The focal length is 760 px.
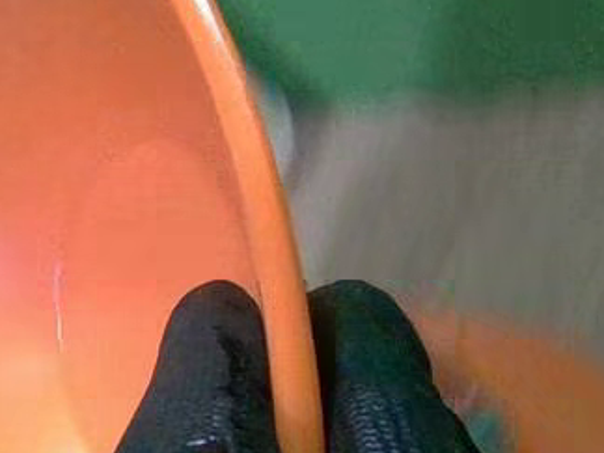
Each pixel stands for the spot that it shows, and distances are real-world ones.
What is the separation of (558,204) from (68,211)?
0.20 meters

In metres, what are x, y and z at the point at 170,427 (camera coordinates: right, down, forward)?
(-0.012, 0.018, 0.065)

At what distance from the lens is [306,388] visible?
0.07m

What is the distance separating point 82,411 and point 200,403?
0.12m

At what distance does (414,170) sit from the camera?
368 mm

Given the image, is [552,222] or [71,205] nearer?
[71,205]

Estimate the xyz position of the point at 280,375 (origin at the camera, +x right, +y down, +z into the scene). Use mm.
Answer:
(-2, 13, 67)

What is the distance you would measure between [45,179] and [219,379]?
0.11 meters

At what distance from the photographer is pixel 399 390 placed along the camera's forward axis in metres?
0.07

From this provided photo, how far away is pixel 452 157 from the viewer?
1.156ft

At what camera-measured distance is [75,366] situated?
174 mm

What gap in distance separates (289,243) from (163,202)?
0.240ft

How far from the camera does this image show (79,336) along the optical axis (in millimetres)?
171

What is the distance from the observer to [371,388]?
0.222ft

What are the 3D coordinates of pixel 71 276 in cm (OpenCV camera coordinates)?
(-5.3, 1.2, 17.0)

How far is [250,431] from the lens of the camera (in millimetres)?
64

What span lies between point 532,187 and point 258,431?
0.27 m

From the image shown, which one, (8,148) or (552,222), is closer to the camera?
(8,148)

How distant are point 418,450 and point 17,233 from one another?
0.456 ft

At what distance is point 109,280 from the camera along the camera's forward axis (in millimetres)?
158
